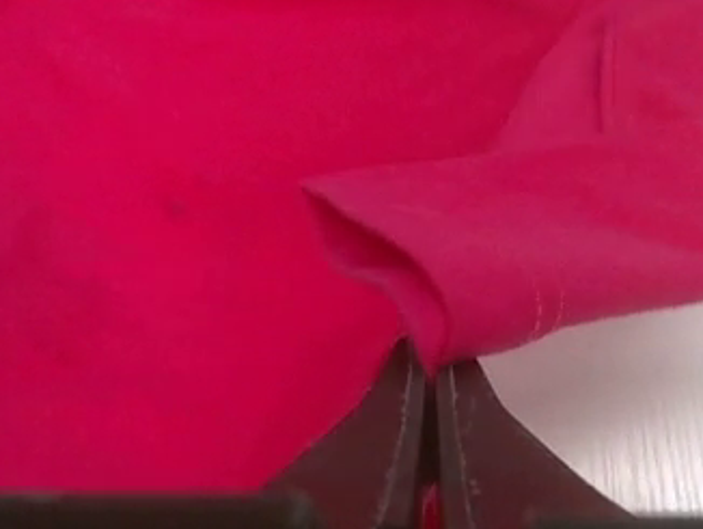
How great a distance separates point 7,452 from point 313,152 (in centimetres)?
21.0

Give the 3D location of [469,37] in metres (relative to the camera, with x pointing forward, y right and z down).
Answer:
(0.445, 0.063, -0.120)

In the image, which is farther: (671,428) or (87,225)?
(87,225)

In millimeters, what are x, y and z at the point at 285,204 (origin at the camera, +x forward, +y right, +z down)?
(435, -32, -31)

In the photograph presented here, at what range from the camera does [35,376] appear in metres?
0.43

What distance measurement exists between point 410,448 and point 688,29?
34.2cm

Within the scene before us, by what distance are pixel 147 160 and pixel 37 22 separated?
0.426 feet

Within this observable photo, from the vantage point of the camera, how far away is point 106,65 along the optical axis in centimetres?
49.8

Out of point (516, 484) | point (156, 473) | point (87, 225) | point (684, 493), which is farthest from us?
point (87, 225)

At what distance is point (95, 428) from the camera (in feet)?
1.37

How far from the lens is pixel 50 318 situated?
0.45 m

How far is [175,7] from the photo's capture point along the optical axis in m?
0.50

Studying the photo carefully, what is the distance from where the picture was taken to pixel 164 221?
45.2 cm

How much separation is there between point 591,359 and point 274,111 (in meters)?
0.21

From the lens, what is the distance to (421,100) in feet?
1.44

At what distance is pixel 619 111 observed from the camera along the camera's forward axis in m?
0.36

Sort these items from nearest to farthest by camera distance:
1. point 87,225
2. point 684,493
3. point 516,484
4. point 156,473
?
point 516,484 → point 684,493 → point 156,473 → point 87,225

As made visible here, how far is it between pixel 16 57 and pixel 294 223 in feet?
0.71

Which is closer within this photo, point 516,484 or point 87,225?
point 516,484

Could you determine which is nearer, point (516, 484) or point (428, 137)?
point (516, 484)

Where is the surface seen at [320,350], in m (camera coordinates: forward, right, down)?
(0.401, -0.014, 0.041)

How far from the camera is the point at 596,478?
35.6 cm

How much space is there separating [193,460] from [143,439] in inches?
1.10
